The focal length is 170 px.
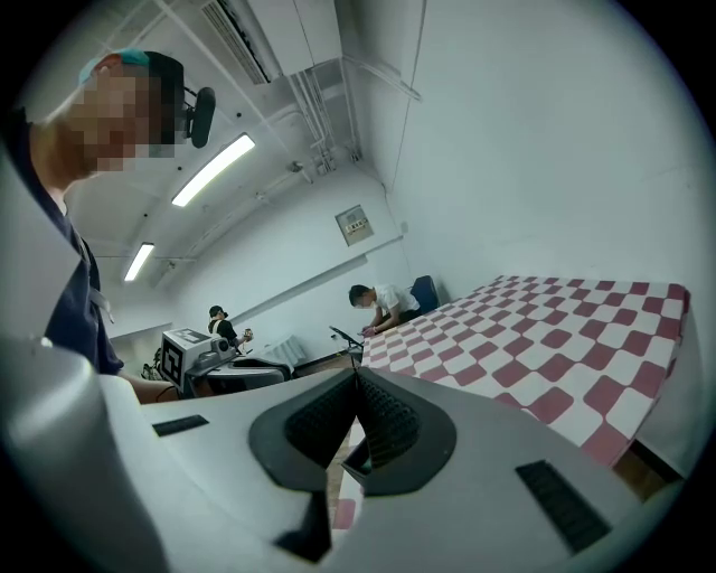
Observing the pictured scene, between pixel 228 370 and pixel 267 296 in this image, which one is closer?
pixel 228 370

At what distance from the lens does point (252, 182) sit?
2.254 meters

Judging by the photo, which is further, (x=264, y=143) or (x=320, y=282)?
(x=320, y=282)

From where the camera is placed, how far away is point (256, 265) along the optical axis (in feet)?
9.258

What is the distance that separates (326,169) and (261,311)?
9.206 feet

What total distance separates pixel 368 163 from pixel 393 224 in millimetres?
1154

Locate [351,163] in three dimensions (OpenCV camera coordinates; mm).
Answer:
(-104, -2089, 2561)

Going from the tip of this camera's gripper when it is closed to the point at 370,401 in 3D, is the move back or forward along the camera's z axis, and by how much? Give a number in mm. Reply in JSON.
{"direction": "back", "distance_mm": 18}

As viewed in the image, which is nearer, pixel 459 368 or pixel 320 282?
pixel 459 368

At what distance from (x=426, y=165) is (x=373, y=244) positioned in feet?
5.172

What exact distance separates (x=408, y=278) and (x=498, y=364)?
2.369 meters

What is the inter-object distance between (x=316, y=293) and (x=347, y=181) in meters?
1.983

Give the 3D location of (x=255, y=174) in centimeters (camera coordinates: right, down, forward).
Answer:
(-158.8, -172.3, 211.8)

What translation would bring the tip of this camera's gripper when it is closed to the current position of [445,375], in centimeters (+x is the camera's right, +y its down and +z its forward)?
(26.8, 21.7, 32.8)

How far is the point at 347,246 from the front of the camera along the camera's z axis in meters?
2.703

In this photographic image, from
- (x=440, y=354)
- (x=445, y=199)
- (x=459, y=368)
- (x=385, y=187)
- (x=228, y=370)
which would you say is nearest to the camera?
(x=228, y=370)

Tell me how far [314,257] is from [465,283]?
222.2cm

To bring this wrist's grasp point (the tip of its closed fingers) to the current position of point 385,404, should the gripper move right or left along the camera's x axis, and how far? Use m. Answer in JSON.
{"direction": "right", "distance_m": 0.022}

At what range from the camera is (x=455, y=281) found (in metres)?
1.650

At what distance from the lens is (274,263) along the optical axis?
2.801 m

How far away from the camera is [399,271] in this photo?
2676 millimetres

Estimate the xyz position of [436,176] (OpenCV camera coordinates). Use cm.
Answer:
(61.8, -84.9, 112.0)

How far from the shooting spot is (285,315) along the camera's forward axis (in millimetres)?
2910

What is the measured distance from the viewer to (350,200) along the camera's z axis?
262.2 centimetres

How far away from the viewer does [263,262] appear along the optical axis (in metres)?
2.810

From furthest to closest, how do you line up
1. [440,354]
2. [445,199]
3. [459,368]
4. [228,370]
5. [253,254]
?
[253,254]
[445,199]
[440,354]
[459,368]
[228,370]

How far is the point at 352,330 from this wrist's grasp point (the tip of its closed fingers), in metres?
2.845
